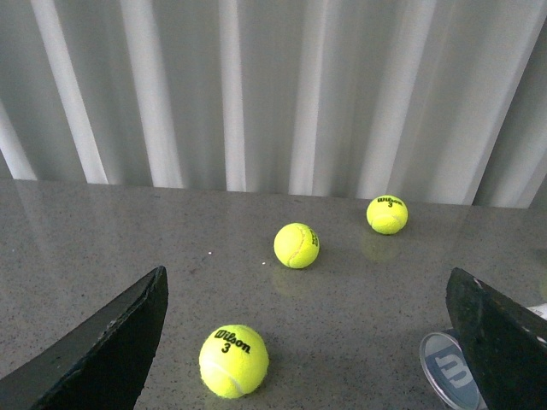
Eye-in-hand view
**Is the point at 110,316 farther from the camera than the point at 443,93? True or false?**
False

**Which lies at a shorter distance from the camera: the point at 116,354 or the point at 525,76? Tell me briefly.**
The point at 116,354, by the look of it.

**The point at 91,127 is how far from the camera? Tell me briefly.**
Looks like 64.0 cm.

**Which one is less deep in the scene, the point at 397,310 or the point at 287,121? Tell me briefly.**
Should be the point at 397,310.

